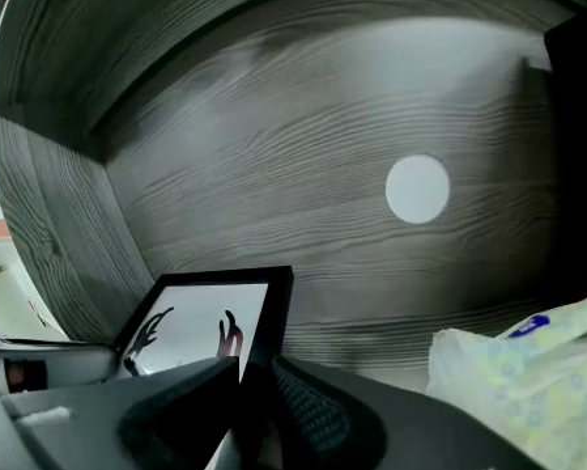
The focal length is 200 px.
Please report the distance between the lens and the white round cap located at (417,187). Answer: 13.5 cm.
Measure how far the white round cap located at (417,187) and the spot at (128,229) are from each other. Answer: 30.7 cm.
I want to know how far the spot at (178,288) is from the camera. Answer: 15.0 cm.
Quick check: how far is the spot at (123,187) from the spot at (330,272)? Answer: 25.0 cm.
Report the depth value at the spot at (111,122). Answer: 15.6 cm.
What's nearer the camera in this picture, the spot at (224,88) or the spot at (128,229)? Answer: The spot at (224,88).
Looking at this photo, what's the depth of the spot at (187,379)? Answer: 5.8 cm.
